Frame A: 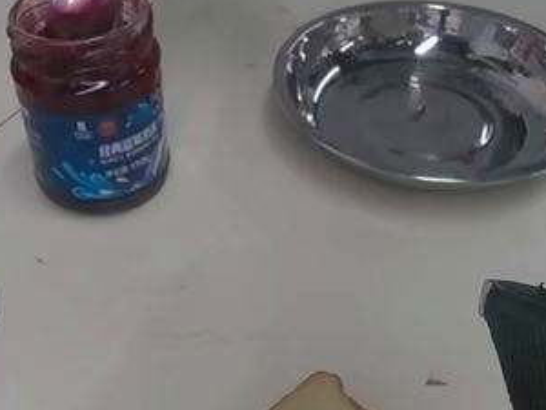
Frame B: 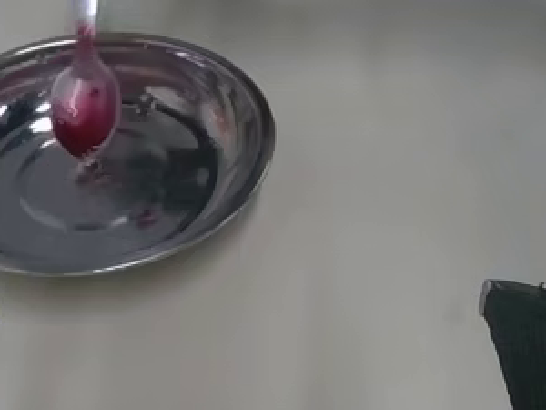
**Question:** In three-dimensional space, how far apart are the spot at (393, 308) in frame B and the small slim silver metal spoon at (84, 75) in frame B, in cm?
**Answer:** Around 14 cm

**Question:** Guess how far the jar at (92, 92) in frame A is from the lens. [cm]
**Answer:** Around 25 cm

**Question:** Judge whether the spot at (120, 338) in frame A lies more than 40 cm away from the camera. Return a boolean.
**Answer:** False

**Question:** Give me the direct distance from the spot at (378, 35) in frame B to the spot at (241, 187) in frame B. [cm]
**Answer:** Around 14 cm

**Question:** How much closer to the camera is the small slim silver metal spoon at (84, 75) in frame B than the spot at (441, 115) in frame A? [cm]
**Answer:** 7 cm

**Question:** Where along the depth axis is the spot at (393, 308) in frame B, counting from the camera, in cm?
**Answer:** Around 24 cm

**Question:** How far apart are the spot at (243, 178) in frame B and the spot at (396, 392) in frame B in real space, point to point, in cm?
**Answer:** Around 9 cm

